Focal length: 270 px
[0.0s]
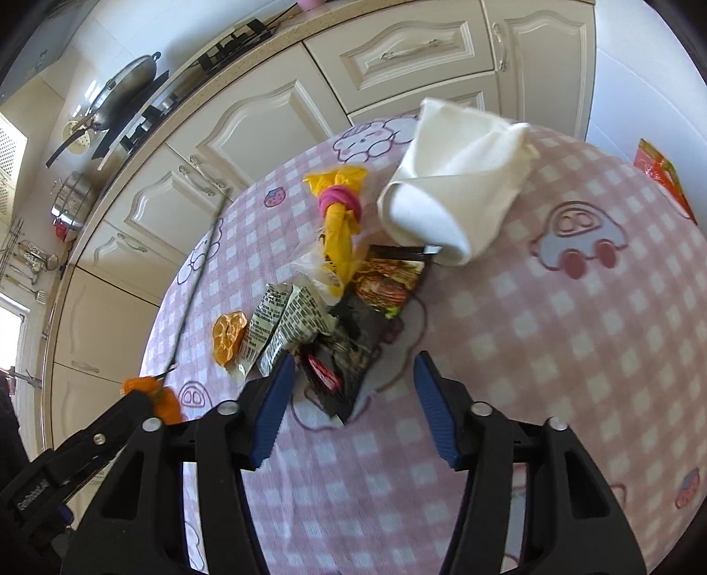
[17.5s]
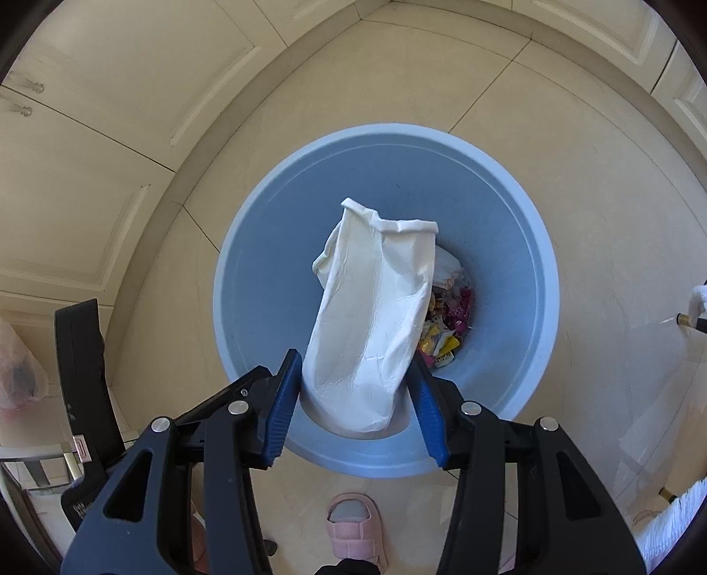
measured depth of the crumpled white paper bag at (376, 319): 0.105 m
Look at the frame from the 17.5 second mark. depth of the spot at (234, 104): 0.524 m
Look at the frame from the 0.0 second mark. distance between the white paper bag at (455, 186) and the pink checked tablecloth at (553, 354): 0.091 m
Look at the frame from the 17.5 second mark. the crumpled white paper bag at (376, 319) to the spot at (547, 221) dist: 0.430 m
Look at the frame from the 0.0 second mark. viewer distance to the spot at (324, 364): 0.130 m
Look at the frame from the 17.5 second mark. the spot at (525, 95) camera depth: 0.386 m
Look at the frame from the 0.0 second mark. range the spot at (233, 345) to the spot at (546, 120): 0.936 m
